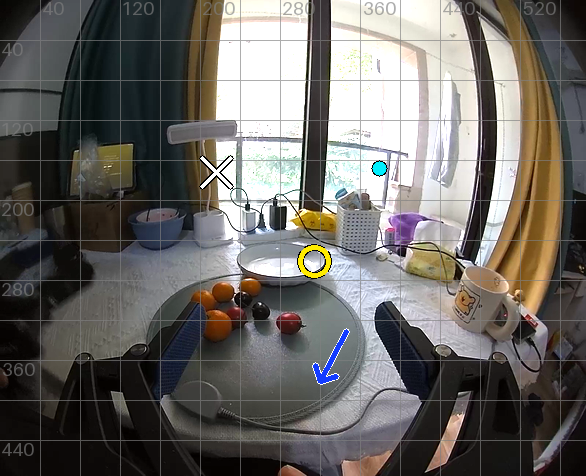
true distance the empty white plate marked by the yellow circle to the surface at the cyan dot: 2103 mm
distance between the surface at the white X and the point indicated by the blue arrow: 571 mm
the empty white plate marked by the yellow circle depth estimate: 476 mm
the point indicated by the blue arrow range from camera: 216 mm
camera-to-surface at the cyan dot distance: 2193 mm
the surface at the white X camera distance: 597 mm
